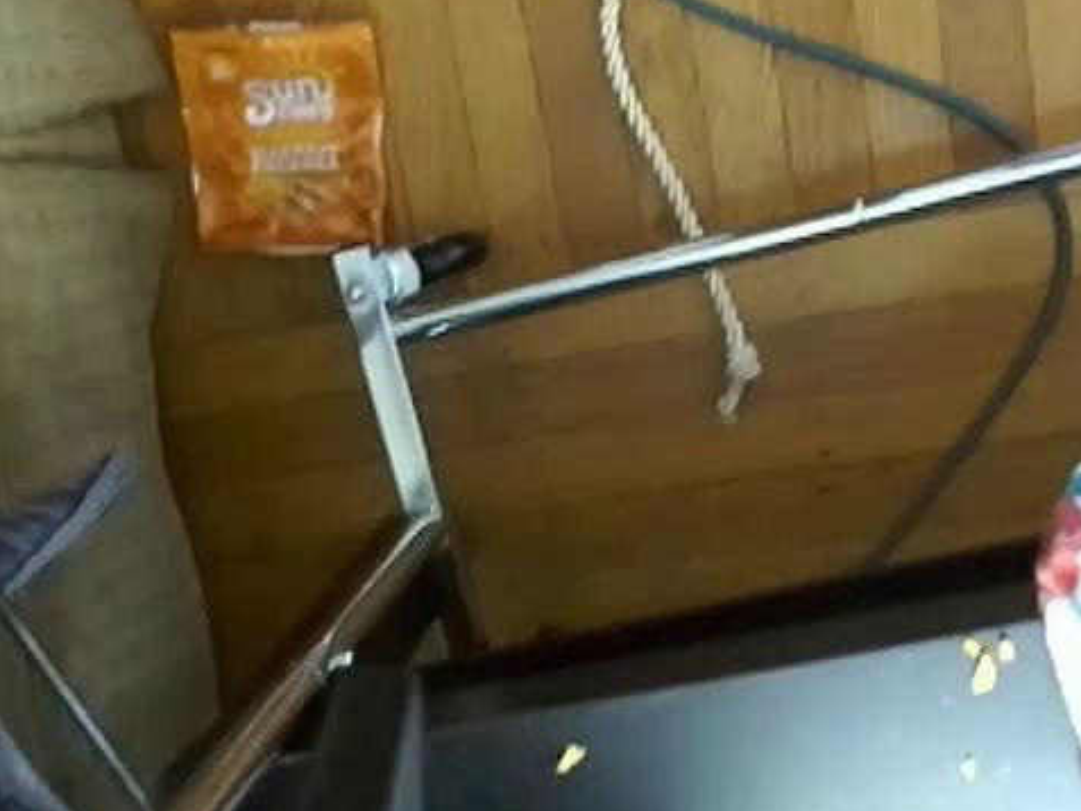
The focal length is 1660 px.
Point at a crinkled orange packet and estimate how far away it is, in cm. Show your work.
Location: (282, 105)
Edges: (272, 23), (294, 251)
Span in pixels = √((294 − 272)² + (251 − 23)²) = 229 px
True span ≈ 15.1 cm
Depth = focal length × true span / span in pixels = 1660 × 15.1 / 229 = 109.5 cm
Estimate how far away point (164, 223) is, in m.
1.157
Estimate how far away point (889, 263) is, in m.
1.103
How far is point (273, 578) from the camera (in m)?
1.247
